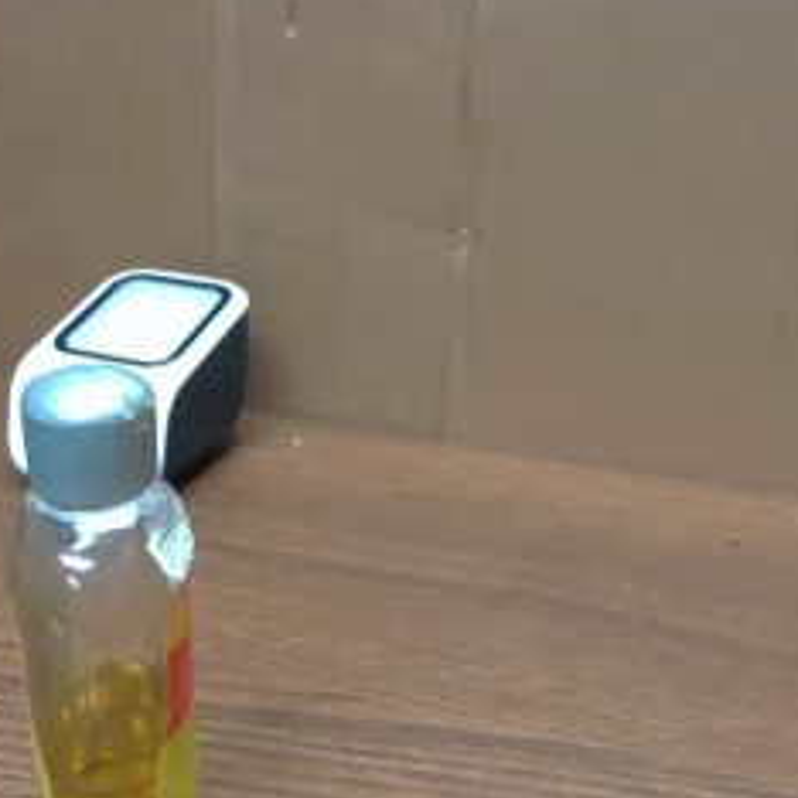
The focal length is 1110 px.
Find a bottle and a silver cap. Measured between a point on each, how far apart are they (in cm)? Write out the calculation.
Bottle: pixel (104, 554), depth ≈ 26.3 cm
Silver cap: pixel (86, 404), depth ≈ 25.4 cm
Offset in the image plane ≈ 3.5 cm
Depth offset = 26.3 − 25.4 = 0.9 cm
Total distance = √(offset in the image plane² + depth offset²) = √(3.5² + 0.9²) = 3.6 cm
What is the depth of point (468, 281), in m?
0.621
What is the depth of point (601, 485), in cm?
61.8
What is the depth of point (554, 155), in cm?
58.1
